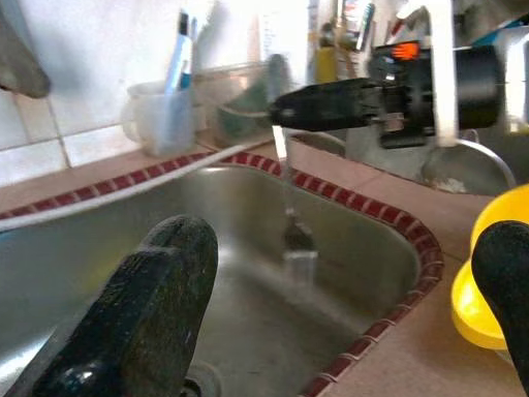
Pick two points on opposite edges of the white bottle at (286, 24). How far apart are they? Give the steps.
Real span: about 7.6 cm
Opposite edges: (260, 23), (316, 26)
Apparent span = sqrt((316 - 260)^2 + (26 - 23)^2) = 56 px
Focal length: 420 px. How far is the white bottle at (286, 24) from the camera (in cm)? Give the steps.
Depth = focal length * real span / apparent span = 420 * 7.6 / 56 = 57.0 cm
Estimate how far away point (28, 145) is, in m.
0.44
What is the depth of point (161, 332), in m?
0.07
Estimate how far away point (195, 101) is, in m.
0.50
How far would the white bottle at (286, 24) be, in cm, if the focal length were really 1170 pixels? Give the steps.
Depth = focal length * real span / apparent span = 1170 * 7.6 / 56 = 158.8 cm
